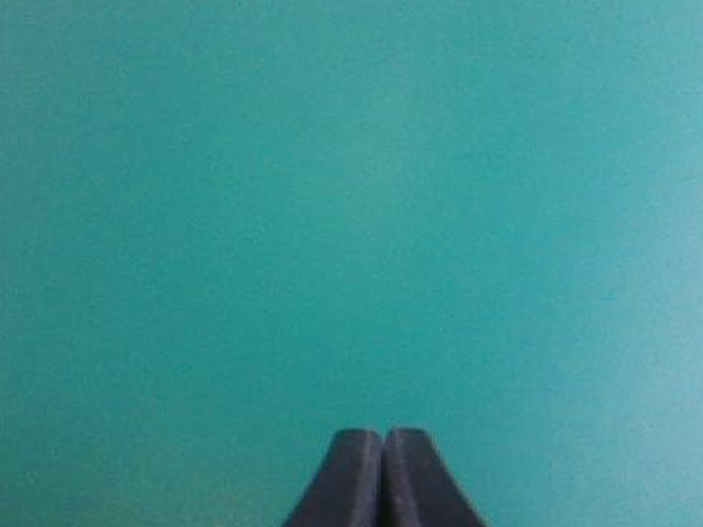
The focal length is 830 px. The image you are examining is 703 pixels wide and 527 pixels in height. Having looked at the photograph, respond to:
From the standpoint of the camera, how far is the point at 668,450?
0.285 m

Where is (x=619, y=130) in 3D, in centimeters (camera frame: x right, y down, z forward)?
(10.8, -5.4, 33.5)

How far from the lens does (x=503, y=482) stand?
0.302m

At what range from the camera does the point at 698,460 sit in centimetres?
27.9

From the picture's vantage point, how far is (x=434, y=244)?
0.337m

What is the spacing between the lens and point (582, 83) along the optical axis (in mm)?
349

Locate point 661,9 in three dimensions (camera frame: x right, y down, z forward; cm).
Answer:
(13.0, -10.7, 34.9)

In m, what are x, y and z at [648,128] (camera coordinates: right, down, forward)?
(0.118, -0.054, 0.331)

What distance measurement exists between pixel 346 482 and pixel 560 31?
1.009 ft

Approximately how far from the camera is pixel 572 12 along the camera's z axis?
366 millimetres

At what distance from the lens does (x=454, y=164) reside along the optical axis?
1.148 feet

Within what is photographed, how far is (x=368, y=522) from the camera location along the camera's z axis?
3.64 inches

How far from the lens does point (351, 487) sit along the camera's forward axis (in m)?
0.098
